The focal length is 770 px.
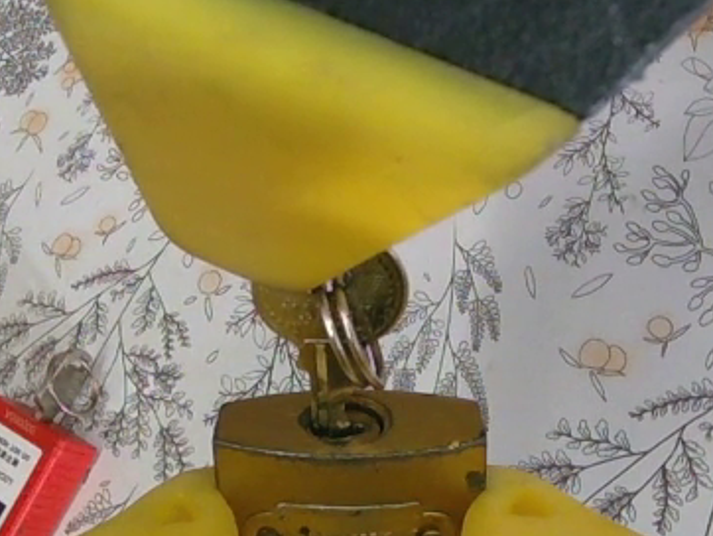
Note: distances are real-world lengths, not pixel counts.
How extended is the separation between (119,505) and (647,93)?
22.3 cm

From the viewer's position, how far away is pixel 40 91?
337 millimetres

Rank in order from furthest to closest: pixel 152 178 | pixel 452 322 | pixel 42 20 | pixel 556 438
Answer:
pixel 42 20, pixel 452 322, pixel 556 438, pixel 152 178

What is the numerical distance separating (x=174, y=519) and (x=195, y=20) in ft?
0.188

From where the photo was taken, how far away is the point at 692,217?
0.238 m

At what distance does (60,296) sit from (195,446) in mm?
86

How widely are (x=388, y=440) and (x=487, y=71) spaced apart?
0.049m

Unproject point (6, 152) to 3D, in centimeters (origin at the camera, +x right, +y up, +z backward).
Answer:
(-15.3, 5.0, -32.8)

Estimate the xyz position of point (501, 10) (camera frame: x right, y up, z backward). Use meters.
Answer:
(0.008, 0.015, -0.043)

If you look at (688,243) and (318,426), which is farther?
(688,243)

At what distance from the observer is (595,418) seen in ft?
0.734

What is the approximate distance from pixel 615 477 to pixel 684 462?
0.019 metres

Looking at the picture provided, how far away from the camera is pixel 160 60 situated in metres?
0.047

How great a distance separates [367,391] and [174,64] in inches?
2.05

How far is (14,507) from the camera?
0.239 metres

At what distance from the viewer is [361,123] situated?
1.87 inches

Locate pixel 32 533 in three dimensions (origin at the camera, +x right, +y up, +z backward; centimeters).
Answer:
(-10.4, -8.5, -24.4)

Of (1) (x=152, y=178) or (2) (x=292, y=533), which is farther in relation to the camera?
(2) (x=292, y=533)

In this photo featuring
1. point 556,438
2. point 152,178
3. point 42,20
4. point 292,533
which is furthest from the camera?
point 42,20

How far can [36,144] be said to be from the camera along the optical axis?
325mm

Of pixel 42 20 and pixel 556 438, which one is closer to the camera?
pixel 556 438

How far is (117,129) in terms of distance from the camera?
5.6 centimetres

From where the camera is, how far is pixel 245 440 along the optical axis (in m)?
0.084
